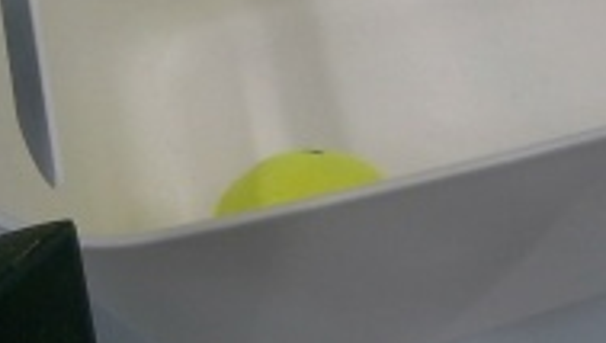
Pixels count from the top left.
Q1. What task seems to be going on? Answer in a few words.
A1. Picking up a yellow ball

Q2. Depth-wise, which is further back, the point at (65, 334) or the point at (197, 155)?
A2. The point at (197, 155)

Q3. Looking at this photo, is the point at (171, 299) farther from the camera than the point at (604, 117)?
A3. No

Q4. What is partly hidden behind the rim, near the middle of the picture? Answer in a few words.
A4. A yellow, rounded, ball-like object

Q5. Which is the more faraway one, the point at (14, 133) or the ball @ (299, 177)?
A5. The ball @ (299, 177)

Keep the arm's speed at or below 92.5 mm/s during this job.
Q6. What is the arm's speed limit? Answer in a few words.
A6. 92.5 mm/s

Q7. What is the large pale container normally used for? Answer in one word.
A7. Storage

